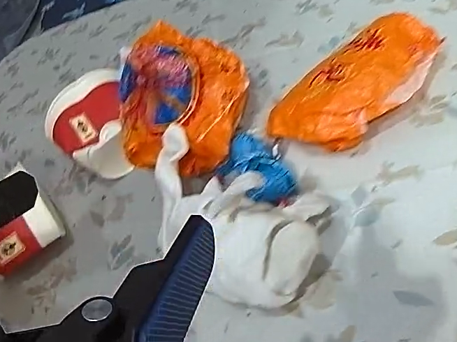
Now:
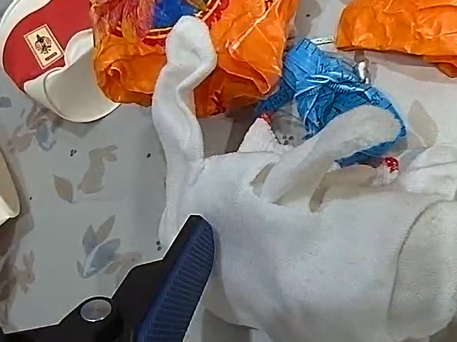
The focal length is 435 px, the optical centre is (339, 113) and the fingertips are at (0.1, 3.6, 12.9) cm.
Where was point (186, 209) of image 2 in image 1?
[172, 223]
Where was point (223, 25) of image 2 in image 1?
[196, 123]
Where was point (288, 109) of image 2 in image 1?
[230, 173]
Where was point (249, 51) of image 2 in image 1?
[210, 140]
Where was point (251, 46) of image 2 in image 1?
[211, 136]
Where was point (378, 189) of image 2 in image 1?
[267, 212]
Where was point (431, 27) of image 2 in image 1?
[312, 124]
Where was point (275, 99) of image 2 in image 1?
[223, 167]
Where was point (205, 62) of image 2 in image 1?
[183, 148]
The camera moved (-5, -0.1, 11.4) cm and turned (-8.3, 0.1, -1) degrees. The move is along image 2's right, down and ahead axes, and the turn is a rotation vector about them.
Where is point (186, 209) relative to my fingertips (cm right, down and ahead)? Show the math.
Match in image 1: (172, 223)
Lens distortion: too large to triangulate
Depth ≈ 11.9 cm
Right of the camera ≈ -4.4 cm
Down from the camera ≈ 2.8 cm
From the fingertips = (right, down, depth) - fingertips = (-4.4, 2.8, 11.9) - (0.1, 3.6, 12.9) = (-4.5, -0.8, -1.0) cm
Between the fingers? maybe
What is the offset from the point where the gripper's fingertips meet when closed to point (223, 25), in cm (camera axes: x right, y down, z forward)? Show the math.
Match in image 1: (196, 123)
Lens distortion: too large to triangulate
Depth ≈ 16.4 cm
Right of the camera ≈ -4.5 cm
Down from the camera ≈ -3.5 cm
From the fingertips = (right, down, depth) - fingertips = (-4.5, -3.5, 16.4) - (0.1, 3.6, 12.9) = (-4.6, -7.1, 3.5) cm
Between the fingers? no
